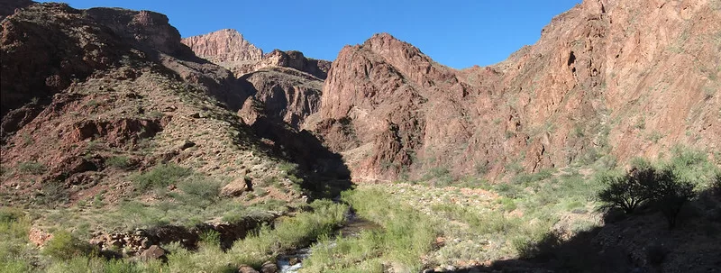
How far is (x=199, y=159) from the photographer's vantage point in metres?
27.3

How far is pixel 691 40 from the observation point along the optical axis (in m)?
22.8

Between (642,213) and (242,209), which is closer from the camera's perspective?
(642,213)

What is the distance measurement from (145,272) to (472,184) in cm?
2812

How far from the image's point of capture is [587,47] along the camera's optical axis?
3369cm

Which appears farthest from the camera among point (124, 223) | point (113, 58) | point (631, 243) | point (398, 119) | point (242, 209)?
point (398, 119)

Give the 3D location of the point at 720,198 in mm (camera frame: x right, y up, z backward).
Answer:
(10701, -1848, -12281)

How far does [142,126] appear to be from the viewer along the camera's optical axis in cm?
2869

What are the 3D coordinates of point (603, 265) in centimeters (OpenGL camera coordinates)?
(624, -331, -1062)

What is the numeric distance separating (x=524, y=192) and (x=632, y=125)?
721 centimetres

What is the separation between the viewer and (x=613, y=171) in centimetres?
2075

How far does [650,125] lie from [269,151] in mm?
25388

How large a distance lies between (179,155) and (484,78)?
39562mm

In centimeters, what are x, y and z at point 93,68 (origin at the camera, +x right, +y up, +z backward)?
(-2221, 562, -3434)

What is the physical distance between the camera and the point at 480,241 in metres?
15.1

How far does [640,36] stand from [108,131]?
3661 cm

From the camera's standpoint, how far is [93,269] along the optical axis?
1098cm

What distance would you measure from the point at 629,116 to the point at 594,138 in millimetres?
2923

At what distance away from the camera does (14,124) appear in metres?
28.0

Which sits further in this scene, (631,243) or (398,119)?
(398,119)

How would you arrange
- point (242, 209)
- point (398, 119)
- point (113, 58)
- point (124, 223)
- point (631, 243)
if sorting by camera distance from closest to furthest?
point (631, 243), point (124, 223), point (242, 209), point (113, 58), point (398, 119)

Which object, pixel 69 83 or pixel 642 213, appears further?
pixel 69 83

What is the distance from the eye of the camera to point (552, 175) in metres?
27.3
